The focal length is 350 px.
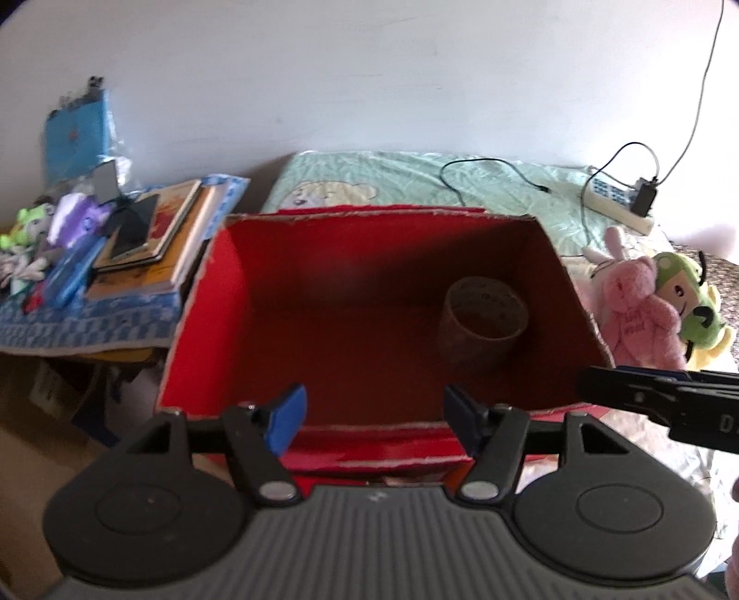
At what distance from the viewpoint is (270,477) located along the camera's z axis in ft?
0.206

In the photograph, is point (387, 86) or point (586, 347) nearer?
point (586, 347)

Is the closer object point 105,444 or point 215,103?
point 215,103

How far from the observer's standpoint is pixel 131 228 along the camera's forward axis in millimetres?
443

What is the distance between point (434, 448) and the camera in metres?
0.196

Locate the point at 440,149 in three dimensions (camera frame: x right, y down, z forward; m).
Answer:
(0.121, -0.318, 0.643)

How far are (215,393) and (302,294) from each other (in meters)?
0.145

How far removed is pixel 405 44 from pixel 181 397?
0.623 meters

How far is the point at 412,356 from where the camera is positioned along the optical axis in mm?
344

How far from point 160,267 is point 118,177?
0.288m

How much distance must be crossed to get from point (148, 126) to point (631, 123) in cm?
107.8

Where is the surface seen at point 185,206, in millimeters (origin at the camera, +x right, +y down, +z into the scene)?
(-329, -168, 496)

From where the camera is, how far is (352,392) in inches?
12.43

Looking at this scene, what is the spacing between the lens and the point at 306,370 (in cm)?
32.9

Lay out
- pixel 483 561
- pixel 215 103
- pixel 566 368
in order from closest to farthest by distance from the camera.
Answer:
1. pixel 483 561
2. pixel 566 368
3. pixel 215 103

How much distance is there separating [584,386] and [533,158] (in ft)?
2.159

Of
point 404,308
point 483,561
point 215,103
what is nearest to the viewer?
point 483,561

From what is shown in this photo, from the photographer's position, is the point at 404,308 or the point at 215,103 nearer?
the point at 404,308

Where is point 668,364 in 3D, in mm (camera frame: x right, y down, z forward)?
(292, 59, 253)

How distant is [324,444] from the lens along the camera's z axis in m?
0.174

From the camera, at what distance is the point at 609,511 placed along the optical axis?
45 mm

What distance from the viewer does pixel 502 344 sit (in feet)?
0.950

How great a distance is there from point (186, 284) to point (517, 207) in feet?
1.744
